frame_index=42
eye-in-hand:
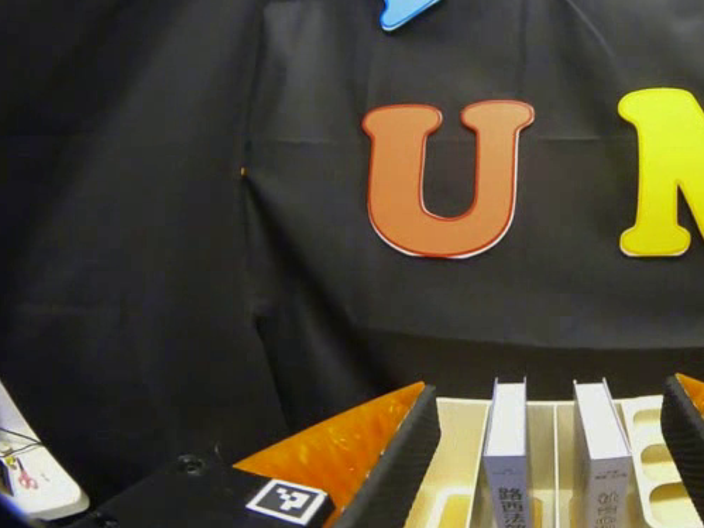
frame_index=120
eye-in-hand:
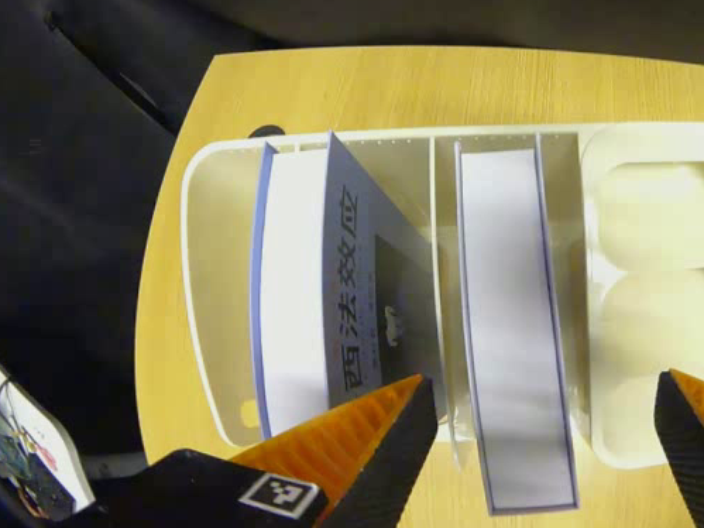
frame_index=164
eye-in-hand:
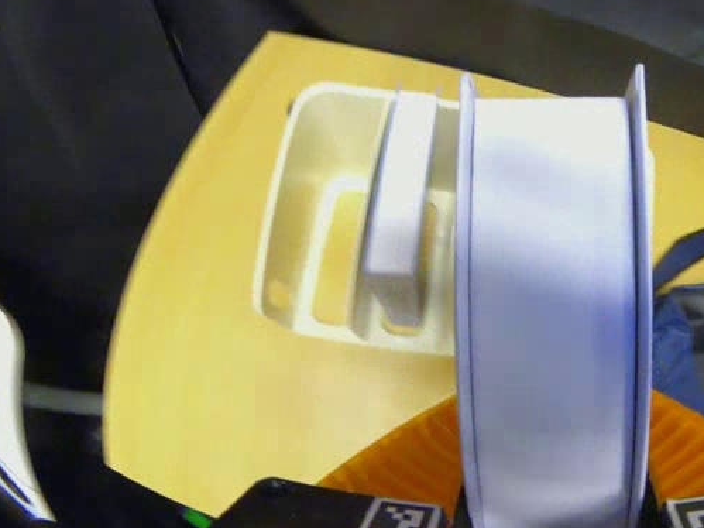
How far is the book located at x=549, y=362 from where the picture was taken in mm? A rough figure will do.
86 millimetres.
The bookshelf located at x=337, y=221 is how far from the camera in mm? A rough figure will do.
535 millimetres.
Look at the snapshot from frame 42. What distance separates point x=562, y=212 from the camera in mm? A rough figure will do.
603 millimetres.
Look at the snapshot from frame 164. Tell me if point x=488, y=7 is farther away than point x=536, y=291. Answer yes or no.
Yes.
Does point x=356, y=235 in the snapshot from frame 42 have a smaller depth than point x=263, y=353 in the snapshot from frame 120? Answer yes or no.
No.
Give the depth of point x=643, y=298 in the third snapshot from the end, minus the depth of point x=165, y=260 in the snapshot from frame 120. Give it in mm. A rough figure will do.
76 millimetres.
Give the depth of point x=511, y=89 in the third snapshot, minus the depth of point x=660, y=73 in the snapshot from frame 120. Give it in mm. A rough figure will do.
227 millimetres.
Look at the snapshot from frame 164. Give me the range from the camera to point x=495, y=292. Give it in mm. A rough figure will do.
91 millimetres.
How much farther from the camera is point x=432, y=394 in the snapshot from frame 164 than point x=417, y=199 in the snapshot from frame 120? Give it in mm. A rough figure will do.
163 millimetres.
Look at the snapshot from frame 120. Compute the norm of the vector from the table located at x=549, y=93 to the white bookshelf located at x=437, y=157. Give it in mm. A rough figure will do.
234 millimetres.
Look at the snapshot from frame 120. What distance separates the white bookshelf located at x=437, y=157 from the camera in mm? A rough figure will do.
246 millimetres.
